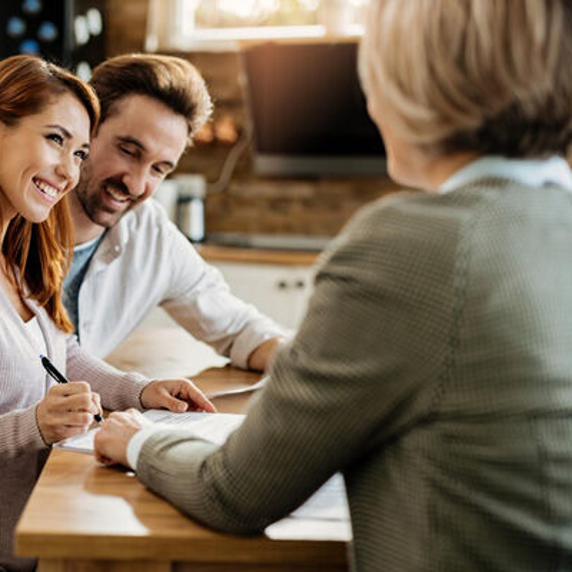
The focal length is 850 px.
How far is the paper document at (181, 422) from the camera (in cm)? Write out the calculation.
Opposite edges: (68, 439), (238, 425)
Real span ≈ 25.3 cm
Span in pixels = √((238 - 68)² + (439 - 425)²) = 171 px
Depth = focal length · real span / span in pixels = 850 · 25.3 / 171 = 125.8 cm
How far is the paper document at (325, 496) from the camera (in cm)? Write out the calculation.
Opposite edges: (295, 518), (341, 475)
Real span ≈ 7.1 cm
Span in pixels = √((341 - 295)² + (518 - 475)²) = 63 px
Depth = focal length · real span / span in pixels = 850 · 7.1 / 63 = 95.8 cm
